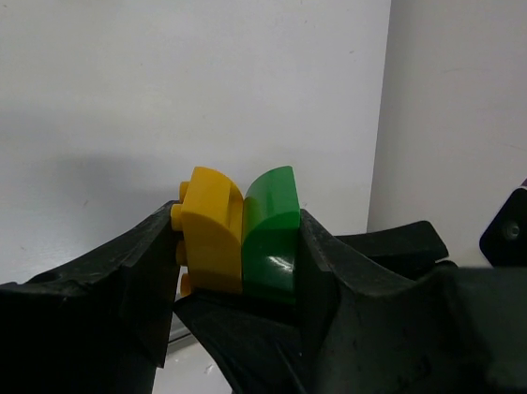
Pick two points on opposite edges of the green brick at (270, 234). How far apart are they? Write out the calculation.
Real size ≈ 4.9 cm
Opposite edges: (267, 299), (274, 169)
Size in the image = sqrt((274 - 267)^2 + (299 - 169)^2) = 130 px
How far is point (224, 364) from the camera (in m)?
0.142
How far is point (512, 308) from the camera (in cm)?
3.1
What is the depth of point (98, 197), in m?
0.327
